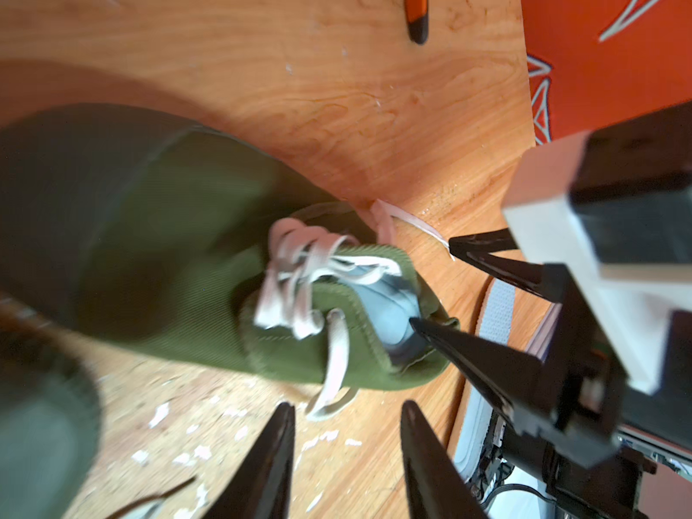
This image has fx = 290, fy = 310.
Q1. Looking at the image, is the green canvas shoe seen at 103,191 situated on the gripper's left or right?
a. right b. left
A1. b

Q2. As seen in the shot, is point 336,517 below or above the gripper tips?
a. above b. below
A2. b

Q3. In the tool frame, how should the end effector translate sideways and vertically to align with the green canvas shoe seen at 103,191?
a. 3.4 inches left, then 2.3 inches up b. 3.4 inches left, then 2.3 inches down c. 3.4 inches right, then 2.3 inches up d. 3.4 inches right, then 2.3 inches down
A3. a

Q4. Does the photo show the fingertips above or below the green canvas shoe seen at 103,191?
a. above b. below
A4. b

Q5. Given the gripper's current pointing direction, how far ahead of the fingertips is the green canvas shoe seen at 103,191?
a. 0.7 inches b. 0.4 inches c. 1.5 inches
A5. c

